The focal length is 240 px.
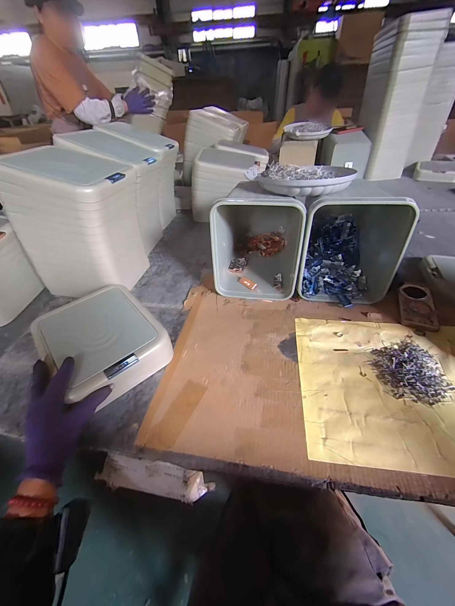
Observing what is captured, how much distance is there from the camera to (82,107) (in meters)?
1.364

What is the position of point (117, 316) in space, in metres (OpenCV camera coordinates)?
(-0.237, 0.029, 0.526)

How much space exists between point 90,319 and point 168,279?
0.290m

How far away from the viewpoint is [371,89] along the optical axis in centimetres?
126.4

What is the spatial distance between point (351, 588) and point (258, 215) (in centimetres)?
89.1

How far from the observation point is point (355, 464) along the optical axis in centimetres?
37.2

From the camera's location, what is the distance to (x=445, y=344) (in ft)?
1.722

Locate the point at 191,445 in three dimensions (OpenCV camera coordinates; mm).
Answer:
(-59, 233, 399)

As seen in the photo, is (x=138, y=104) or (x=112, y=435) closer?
(x=112, y=435)

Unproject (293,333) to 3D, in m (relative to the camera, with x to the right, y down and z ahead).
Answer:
(0.154, 0.071, 0.573)

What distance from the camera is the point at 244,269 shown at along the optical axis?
773mm

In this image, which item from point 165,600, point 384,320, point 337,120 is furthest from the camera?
point 337,120

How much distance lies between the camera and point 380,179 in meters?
1.473

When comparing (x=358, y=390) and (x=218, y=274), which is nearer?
(x=358, y=390)

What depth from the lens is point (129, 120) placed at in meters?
1.535

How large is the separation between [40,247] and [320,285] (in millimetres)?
743

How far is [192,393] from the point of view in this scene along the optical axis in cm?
46.8

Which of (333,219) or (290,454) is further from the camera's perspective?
(333,219)

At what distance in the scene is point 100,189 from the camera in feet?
1.726

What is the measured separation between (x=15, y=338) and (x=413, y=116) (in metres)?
1.883

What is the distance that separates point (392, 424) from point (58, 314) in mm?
688

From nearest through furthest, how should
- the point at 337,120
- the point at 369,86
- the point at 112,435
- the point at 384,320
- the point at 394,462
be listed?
1. the point at 394,462
2. the point at 112,435
3. the point at 384,320
4. the point at 369,86
5. the point at 337,120

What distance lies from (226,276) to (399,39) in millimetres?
1371
